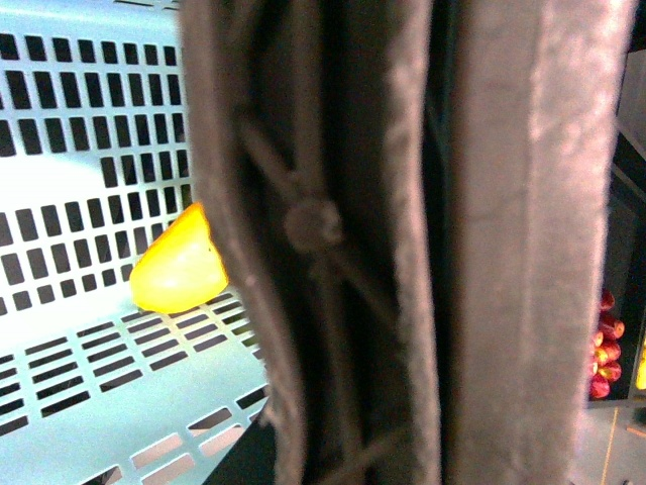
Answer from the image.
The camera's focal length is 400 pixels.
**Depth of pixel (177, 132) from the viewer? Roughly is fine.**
29cm

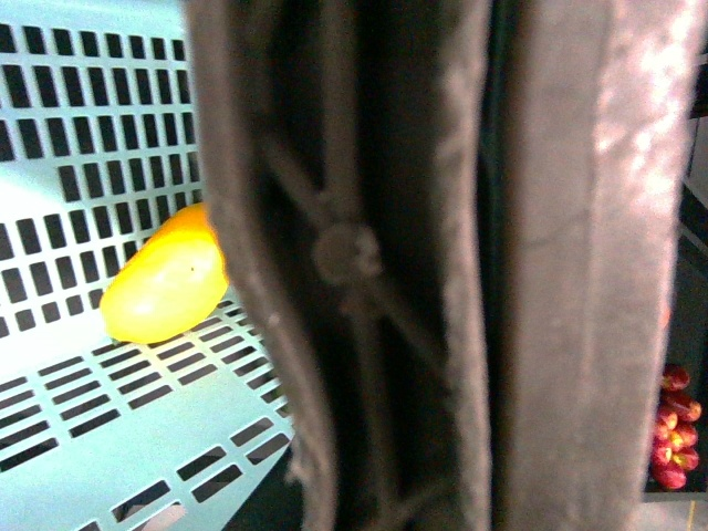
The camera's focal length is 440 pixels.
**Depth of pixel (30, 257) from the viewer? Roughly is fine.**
24cm

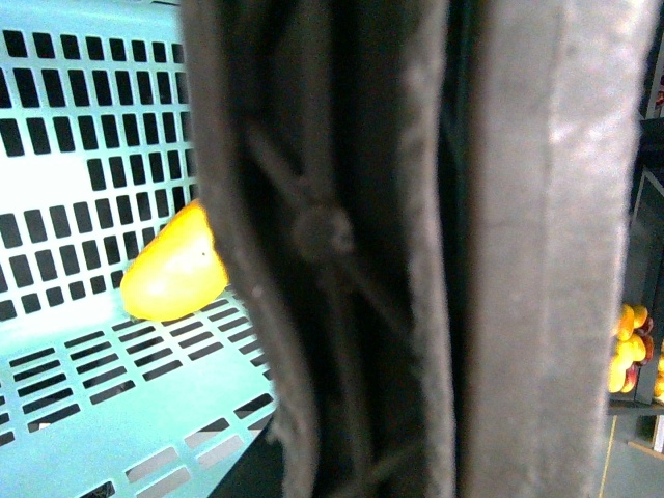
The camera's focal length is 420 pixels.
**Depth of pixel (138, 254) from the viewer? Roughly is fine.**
30cm

